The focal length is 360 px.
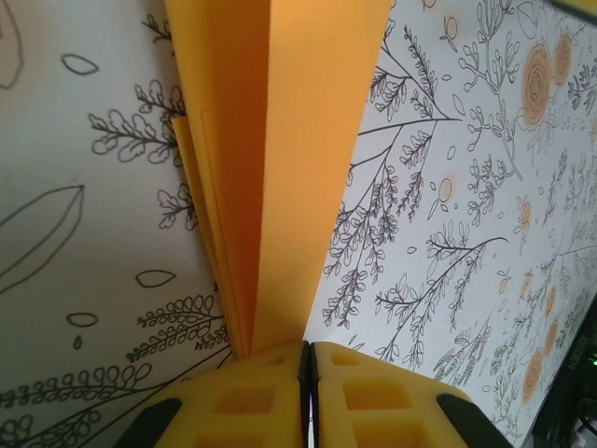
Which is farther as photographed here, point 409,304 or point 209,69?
point 409,304

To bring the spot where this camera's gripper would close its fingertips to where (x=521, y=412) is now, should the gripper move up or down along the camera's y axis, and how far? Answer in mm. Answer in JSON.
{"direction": "down", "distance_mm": 100}

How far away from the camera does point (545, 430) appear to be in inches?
12.13

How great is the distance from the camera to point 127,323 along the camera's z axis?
0.07m

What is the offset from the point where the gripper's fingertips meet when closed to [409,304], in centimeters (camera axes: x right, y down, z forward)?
(3.6, -0.6, 3.6)

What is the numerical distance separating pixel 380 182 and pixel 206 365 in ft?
0.22

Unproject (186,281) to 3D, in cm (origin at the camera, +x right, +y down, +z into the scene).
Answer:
(-2.3, 1.1, 7.1)

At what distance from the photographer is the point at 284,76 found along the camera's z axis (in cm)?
6.2

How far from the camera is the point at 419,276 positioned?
13.1cm

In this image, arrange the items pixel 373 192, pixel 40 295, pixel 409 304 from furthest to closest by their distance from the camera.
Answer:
pixel 409 304, pixel 373 192, pixel 40 295

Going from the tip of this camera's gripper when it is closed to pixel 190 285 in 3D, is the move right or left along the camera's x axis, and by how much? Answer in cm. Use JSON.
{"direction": "left", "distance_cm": 2.4}

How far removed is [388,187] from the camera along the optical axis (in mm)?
111

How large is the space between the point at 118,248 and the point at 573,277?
0.35 meters

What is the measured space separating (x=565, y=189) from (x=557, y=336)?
0.13 m

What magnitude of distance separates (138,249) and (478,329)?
0.556 ft

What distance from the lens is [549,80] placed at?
192 mm

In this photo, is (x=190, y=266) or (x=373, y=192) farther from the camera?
(x=373, y=192)

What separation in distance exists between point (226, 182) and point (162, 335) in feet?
0.10

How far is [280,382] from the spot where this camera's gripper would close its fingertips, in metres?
0.03

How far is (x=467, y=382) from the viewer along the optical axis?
0.18m

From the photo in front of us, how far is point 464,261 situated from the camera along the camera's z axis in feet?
0.51

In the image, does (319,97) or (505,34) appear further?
(505,34)

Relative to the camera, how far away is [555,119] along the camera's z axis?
207 millimetres

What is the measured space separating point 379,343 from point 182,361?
0.229 feet

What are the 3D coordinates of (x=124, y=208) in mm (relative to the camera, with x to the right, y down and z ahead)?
(-30, -3, 62)

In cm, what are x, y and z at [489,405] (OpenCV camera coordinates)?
(10.8, 10.4, 20.7)

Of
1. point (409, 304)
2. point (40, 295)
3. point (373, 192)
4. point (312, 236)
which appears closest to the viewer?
point (40, 295)
